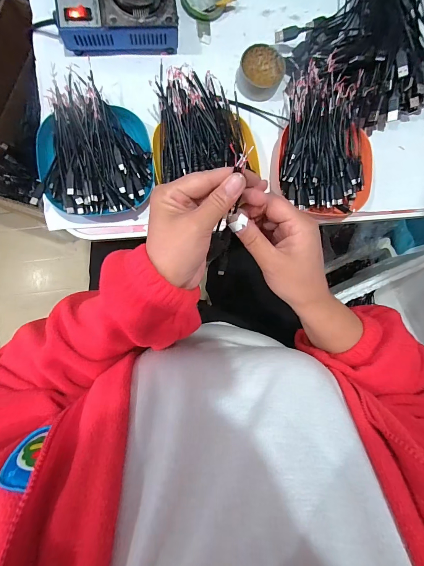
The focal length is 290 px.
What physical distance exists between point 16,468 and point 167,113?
0.384 meters

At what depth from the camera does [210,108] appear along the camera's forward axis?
1.203 feet

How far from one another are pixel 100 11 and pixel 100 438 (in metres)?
0.476

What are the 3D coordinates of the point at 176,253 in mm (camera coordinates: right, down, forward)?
(-29, -24, 235)

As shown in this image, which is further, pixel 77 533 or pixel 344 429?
pixel 344 429

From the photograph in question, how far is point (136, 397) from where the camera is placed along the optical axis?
0.753 feet

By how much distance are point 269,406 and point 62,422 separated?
0.165 metres

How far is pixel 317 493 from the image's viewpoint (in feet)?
0.597

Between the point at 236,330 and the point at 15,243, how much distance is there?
813mm

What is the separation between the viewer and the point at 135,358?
277 millimetres

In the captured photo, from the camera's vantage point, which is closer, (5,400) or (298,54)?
(5,400)

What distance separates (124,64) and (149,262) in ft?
1.132

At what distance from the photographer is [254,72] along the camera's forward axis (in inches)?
16.05

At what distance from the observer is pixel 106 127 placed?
14.14 inches

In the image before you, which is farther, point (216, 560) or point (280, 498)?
point (280, 498)

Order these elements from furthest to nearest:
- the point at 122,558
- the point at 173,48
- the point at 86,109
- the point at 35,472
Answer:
the point at 173,48 > the point at 86,109 > the point at 35,472 > the point at 122,558

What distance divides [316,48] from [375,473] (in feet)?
1.676

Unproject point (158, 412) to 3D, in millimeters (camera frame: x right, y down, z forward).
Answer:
(-41, 99, 220)

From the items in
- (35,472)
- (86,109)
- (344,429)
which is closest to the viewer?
(35,472)

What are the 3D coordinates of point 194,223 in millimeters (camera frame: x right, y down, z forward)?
(-14, -47, 230)

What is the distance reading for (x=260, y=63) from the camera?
40.6 centimetres

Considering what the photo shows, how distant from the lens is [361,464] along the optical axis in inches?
7.66

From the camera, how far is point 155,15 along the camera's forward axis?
364 millimetres
